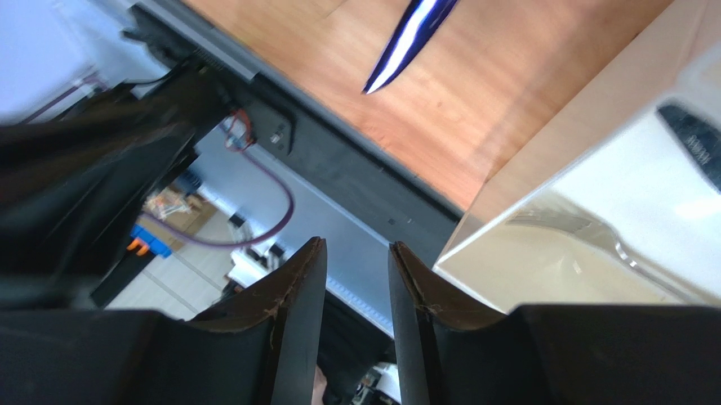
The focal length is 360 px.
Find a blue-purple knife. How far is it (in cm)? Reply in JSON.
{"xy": [417, 20], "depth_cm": 19.2}
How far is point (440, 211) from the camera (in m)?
0.326
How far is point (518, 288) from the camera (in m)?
0.233
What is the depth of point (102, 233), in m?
0.168
